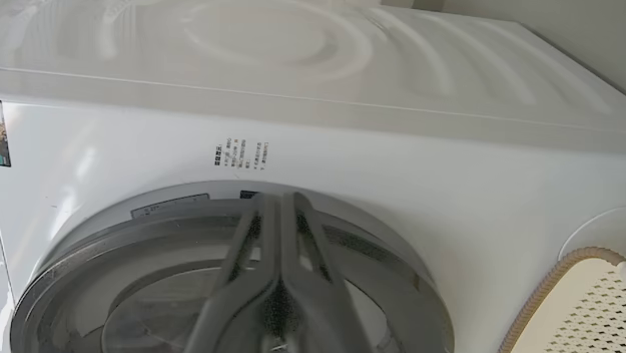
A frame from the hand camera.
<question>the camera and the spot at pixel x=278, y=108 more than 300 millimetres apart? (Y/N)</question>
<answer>Y.</answer>
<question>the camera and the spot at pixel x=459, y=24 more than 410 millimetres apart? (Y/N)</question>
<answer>Y.</answer>
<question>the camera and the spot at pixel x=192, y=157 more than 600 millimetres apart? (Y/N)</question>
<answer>N.</answer>
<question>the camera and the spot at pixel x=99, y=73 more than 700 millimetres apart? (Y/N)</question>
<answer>N.</answer>
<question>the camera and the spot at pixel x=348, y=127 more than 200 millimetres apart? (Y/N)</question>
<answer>Y.</answer>
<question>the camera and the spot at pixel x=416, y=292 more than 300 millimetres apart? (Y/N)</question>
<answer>Y.</answer>
